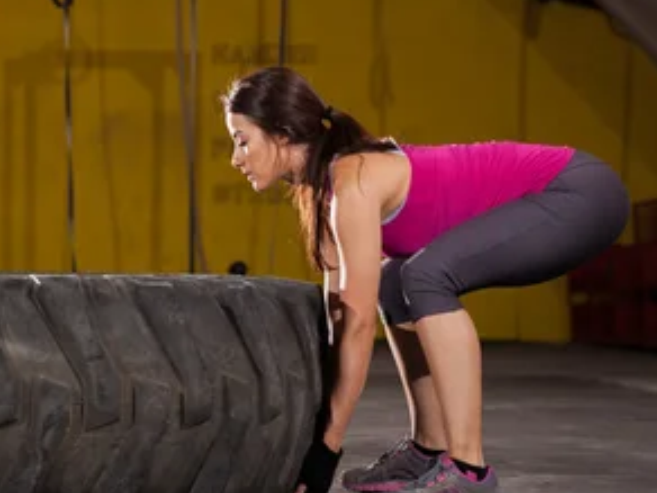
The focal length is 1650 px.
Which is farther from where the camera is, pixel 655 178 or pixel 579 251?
pixel 655 178

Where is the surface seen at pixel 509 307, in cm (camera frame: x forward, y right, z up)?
(841, 91, -31)

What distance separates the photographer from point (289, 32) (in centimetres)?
833

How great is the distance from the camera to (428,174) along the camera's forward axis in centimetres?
255

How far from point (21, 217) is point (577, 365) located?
10.2 feet

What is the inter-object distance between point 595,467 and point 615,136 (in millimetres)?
5505

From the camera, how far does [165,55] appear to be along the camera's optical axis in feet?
27.2

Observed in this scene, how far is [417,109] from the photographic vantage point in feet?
27.5

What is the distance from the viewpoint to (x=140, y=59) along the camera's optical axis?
8.29 meters

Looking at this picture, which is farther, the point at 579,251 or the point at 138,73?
the point at 138,73

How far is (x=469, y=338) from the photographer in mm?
2453

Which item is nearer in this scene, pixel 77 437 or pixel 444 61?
pixel 77 437

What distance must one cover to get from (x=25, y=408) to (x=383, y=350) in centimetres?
528

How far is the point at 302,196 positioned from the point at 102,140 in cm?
581

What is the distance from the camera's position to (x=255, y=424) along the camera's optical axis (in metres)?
2.34

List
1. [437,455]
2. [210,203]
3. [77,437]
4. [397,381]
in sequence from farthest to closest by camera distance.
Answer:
[210,203] → [397,381] → [437,455] → [77,437]

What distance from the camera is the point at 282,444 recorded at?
2.38 metres

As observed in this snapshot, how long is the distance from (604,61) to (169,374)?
649 cm

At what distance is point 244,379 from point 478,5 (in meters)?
6.34

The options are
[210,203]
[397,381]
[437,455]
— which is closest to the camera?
[437,455]

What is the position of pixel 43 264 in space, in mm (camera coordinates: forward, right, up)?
(8183, -1423, -89)

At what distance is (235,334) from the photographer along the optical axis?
235 cm

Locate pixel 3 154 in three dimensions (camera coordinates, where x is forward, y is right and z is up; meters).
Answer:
(8.16, -1.62, 0.46)
